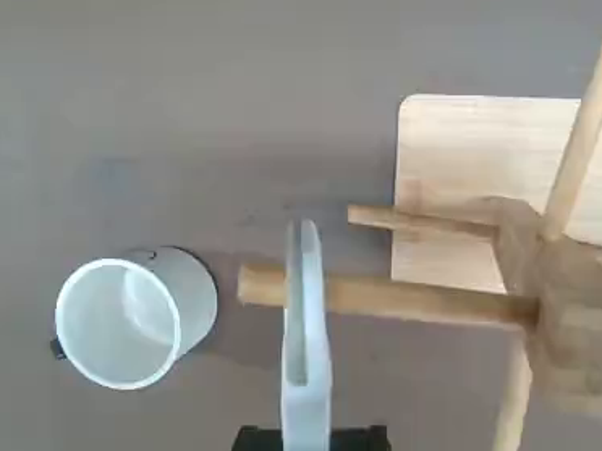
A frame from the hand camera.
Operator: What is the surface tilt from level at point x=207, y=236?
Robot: approximately 0 deg
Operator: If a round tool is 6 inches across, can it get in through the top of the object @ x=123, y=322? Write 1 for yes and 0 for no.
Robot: 0
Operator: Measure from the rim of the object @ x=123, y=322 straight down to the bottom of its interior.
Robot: approximately 3 inches
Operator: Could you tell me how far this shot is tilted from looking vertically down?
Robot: approximately 16 deg
